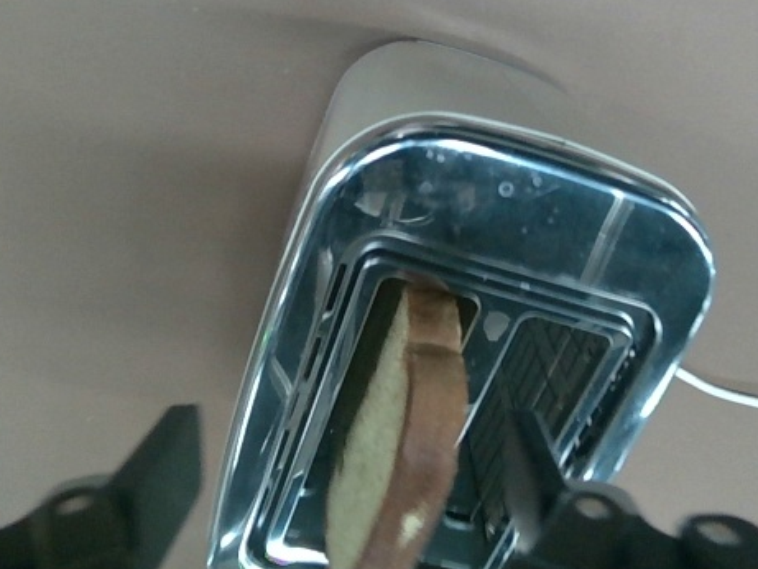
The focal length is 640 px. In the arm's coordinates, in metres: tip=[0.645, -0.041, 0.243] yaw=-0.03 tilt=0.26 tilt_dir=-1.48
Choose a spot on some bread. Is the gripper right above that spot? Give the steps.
Bread: pixel (402, 448)
Where the gripper would land: (361, 306)
Error right in the picture ≈ 0.011 m
Error up in the picture ≈ -0.013 m
Picture right, in the arm's axes = (cos(yaw), sin(yaw)) = (cos(-0.03), sin(-0.03)) = (1.000, -0.030)
Picture up, in the arm's axes = (-sin(yaw), cos(yaw)) = (0.030, 1.000)
Move = error right × picture right + error up × picture up = 0.011 × (1.000, -0.030) + (-0.013) × (0.030, 1.000) = (0.011, -0.013) m
Goal = tip + move = (0.645, -0.041) + (0.011, -0.013) = (0.656, -0.054) m
Length of the move = √(0.011² + (-0.013)²) = 0.017 m
Lined up (within 0.02 m)? 0.017 < 0.02, so yes
